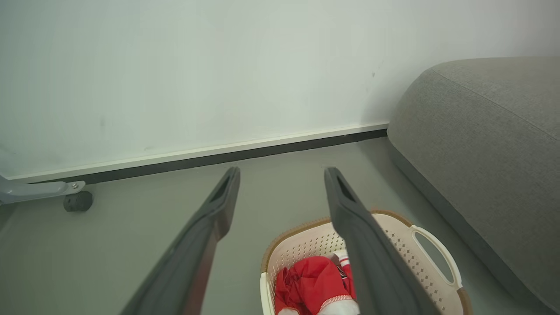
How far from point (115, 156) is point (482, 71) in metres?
0.93

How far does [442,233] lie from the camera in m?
0.53

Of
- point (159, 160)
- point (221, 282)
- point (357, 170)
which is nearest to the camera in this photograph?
point (221, 282)

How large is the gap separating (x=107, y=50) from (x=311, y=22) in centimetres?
45.1

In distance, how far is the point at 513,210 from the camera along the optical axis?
1.162 ft

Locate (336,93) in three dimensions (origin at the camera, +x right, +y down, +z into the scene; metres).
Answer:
(0.164, -0.220, 0.635)

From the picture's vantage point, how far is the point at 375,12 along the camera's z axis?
1.674 ft

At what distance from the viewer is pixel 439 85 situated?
473 mm

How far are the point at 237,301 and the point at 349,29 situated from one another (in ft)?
2.22

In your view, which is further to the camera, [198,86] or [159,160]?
[159,160]

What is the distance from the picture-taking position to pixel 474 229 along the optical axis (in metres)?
0.43

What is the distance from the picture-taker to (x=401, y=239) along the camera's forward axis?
40.8 cm

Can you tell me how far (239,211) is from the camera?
0.57 m

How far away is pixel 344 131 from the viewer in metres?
0.73

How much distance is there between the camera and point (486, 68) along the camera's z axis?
449 mm

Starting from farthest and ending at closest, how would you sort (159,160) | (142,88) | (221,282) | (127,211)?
(159,160) > (127,211) > (142,88) > (221,282)

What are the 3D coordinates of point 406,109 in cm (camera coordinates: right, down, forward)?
(32.9, -15.1, 55.2)

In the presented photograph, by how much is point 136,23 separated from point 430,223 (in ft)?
2.72

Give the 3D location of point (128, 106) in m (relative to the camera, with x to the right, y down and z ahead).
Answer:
(-0.374, -0.148, 0.501)

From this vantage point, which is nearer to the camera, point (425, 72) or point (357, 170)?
point (425, 72)

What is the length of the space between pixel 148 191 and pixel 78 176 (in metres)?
0.20

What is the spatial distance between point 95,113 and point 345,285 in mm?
669

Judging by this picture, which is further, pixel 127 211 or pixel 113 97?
pixel 127 211
